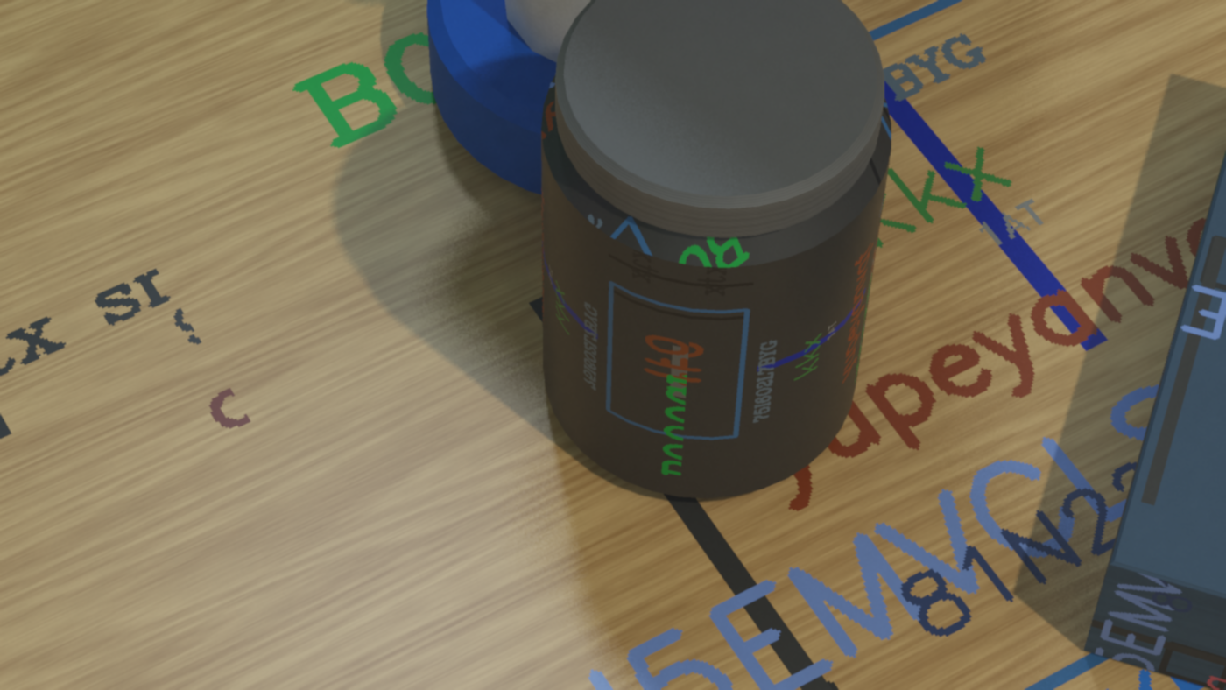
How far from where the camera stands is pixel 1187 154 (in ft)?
2.72

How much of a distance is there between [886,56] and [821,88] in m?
0.18

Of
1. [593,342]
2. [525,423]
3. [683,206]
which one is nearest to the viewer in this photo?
[683,206]

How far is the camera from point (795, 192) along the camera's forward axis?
2.165ft

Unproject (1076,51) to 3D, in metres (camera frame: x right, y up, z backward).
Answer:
(0.137, 0.087, -0.852)

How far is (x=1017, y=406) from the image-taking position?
77.9 cm

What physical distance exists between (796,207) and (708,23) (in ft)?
0.18

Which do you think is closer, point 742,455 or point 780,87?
point 780,87

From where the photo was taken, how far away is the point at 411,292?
79.7 cm

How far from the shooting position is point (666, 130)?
66.8cm

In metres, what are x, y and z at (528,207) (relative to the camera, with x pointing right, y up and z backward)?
(-0.024, 0.039, -0.815)

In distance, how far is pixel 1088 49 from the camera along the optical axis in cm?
85.2

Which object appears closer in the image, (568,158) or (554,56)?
(568,158)

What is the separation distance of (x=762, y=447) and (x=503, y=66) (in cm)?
13.8

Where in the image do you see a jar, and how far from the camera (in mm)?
[709,235], 666 mm

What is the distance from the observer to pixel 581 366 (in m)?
0.73

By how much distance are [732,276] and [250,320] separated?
17.4 cm

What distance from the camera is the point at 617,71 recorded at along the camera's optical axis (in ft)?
2.23
